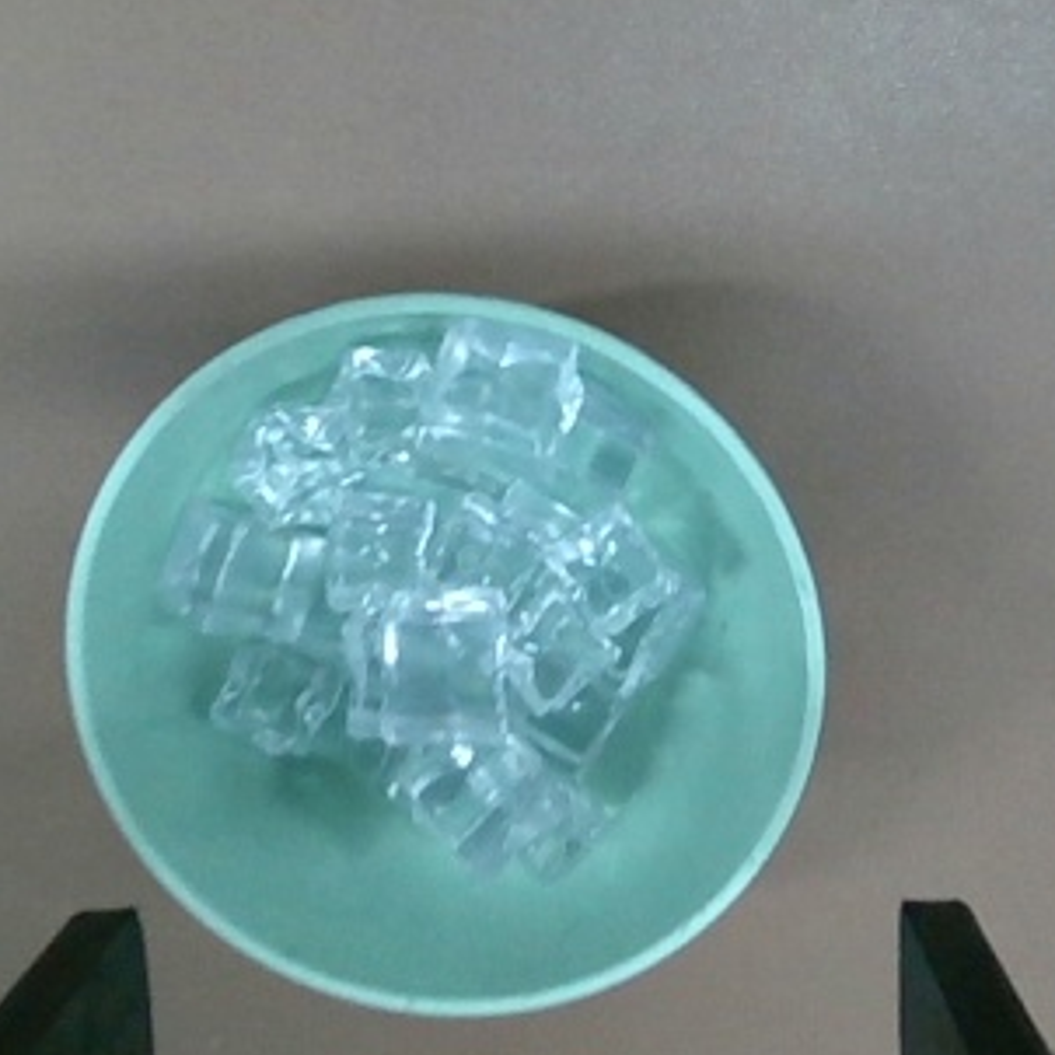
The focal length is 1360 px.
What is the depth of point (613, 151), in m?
0.270
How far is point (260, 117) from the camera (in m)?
0.272
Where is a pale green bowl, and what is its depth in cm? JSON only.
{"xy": [291, 857], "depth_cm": 26.7}
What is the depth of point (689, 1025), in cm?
31.1
